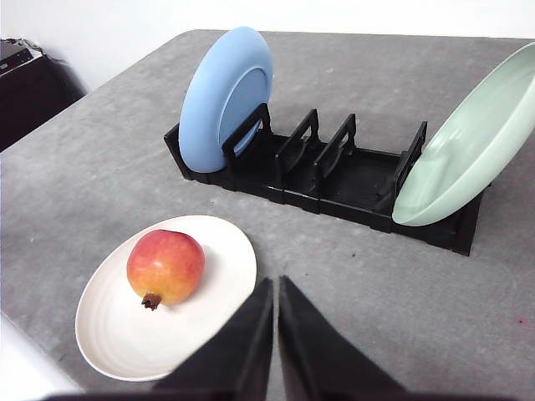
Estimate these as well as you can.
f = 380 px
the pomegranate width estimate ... 0.080 metres.
